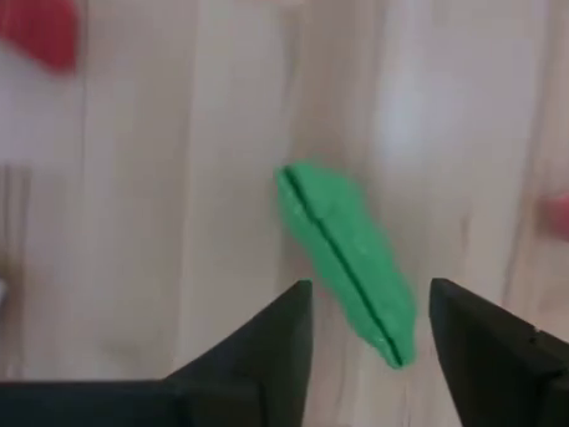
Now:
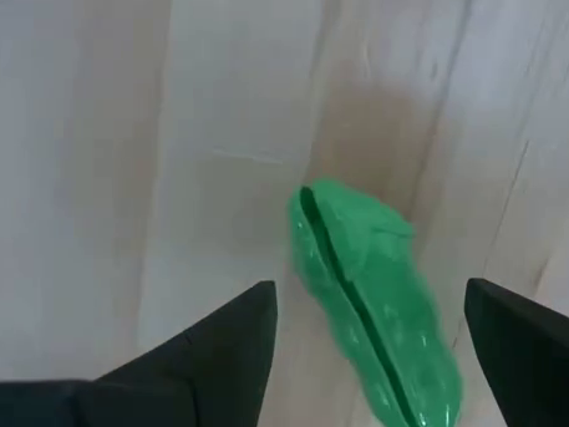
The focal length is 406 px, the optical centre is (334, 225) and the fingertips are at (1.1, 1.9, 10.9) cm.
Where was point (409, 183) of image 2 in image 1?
[359, 160]
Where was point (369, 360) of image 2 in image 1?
[350, 293]
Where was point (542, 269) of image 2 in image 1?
[467, 222]
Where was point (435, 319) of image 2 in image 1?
[390, 252]
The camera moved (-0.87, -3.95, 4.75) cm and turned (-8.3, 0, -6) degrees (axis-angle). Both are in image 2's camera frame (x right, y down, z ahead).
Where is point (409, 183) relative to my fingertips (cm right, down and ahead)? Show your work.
Match in image 1: (359, 160)
Lens distortion: small
Corrected for the turn = (359, 160) rotated by (8.3, 0, 6) degrees = (370, 101)
Parallax in y = 101 - 183 = -82 px
Pixels from centre = 101 - 225 = -124 px
Depth = (focal length × move down - pixels from centre × move ahead) / parallax = (406 × (-3.95) - (-124) × 4.75) / (-82) = (-1603.7 - (-589)) / (-82) = -1014.7 / (-82) = 12.4 cm
Right of the camera = (x - centre x) × depth / focal length = (409 - 334) × 12.4 / 406 = 2.3 cm
Down from the camera = (y - centre y) × depth / focal length = (183 - 225) × 12.4 / 406 = -1.3 cm
From the fingertips = (right, down, depth) - fingertips = (2.3, -1.3, 12.4) - (1.1, 1.9, 10.9) = (1.2, -3.2, 1.5) cm
If I closed now, would that point be between the fingertips? no
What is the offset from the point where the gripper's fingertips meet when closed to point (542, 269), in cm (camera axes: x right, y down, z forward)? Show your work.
Match in image 1: (467, 222)
Lens distortion: small
Corrected for the turn = (467, 222) rotated by (8.3, 0, 6) degrees = (471, 177)
Parallax in y = 177 - 269 = -92 px
Pixels from centre = 177 - 225 = -48 px
Depth = (focal length × move down - pixels from centre × move ahead) / parallax = (406 × (-3.95) - (-48) × 4.75) / (-92) = (-1603.7 - (-228)) / (-92) = -1375.7 / (-92) = 15.0 cm
Right of the camera = (x - centre x) × depth / focal length = (542 - 334) × 15.0 / 406 = 7.7 cm
Down from the camera = (y - centre y) × depth / focal length = (269 - 225) × 15.0 / 406 = 1.6 cm
From the fingertips = (right, down, depth) - fingertips = (7.7, 1.6, 15.0) - (1.1, 1.9, 10.9) = (6.6, -0.3, 4.1) cm
If I closed now, would that point be between the fingertips? no
